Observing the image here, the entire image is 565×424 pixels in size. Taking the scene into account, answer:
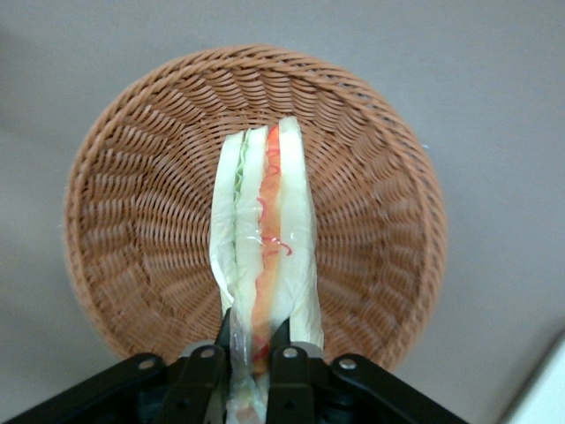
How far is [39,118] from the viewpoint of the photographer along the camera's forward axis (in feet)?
1.010

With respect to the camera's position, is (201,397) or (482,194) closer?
(201,397)

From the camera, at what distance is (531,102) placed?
0.277 metres

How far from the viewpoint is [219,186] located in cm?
16.7

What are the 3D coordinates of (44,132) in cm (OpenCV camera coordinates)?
(-21.9, -7.6, 31.0)

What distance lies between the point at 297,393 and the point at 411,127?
25.4 centimetres

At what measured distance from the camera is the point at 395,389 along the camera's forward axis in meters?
0.097

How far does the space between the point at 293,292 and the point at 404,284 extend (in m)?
0.159

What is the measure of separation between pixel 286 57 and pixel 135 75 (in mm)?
146

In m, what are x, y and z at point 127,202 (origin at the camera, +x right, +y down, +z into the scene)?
(-0.137, -0.012, 0.298)

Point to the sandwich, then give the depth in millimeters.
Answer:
[264,222], 153 millimeters

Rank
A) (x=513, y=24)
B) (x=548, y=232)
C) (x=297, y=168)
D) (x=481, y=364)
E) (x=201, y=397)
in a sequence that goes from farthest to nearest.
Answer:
(x=481, y=364), (x=548, y=232), (x=513, y=24), (x=297, y=168), (x=201, y=397)

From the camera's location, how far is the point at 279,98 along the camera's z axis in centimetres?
26.2

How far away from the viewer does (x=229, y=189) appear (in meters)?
0.164

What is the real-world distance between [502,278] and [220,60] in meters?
0.299

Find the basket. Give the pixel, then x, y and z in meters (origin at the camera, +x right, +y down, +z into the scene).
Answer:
(132,141), at (-0.119, -0.059, 0.268)

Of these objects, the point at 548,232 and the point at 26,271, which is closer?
the point at 548,232

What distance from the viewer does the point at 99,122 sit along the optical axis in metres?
0.249

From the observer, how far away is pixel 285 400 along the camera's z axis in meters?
0.087
